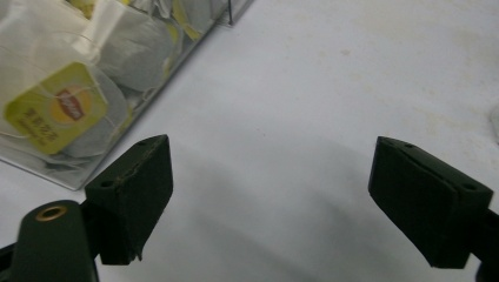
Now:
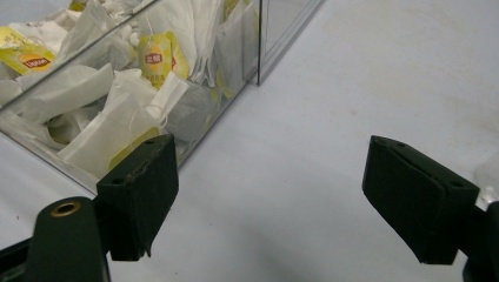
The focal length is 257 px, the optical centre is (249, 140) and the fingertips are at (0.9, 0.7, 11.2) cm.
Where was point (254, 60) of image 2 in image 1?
out of view
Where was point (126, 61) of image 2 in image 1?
out of view
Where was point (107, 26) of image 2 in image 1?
out of view
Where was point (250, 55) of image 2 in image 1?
out of view
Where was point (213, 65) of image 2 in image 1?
out of view
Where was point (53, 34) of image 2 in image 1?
out of view
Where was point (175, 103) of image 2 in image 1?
[110, 34]
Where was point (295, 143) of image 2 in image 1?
[277, 91]
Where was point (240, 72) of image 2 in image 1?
[207, 7]
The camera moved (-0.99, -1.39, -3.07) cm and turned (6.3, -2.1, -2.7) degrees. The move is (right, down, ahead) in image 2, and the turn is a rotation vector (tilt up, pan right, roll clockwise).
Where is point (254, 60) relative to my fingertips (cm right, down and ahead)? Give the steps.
Match in image 1: out of view, so can't triangulate
Depth ≈ 19.5 cm
Right of the camera = (x - centre x) · depth / focal length = (254 - 249) · 19.5 / 257 = 0.4 cm
Down from the camera = (y - centre y) · depth / focal length = (60 - 140) · 19.5 / 257 = -6.1 cm
Offset = (right, down, depth) - fingertips = (0.4, -6.1, 19.5) - (0.9, 0.7, 11.2) = (-0.5, -6.8, 8.3) cm
Between the fingers? no
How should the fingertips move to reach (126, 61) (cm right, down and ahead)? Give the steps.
Match in image 1: out of view, so can't triangulate
Depth ≈ 14.7 cm
Right of the camera = (x - centre x) · depth / focal length = (126 - 249) · 14.7 / 257 = -7.0 cm
Down from the camera = (y - centre y) · depth / focal length = (61 - 140) · 14.7 / 257 = -4.5 cm
Offset = (right, down, depth) - fingertips = (-7.0, -4.5, 14.7) - (0.9, 0.7, 11.2) = (-7.9, -5.2, 3.5) cm
Between the fingers? no
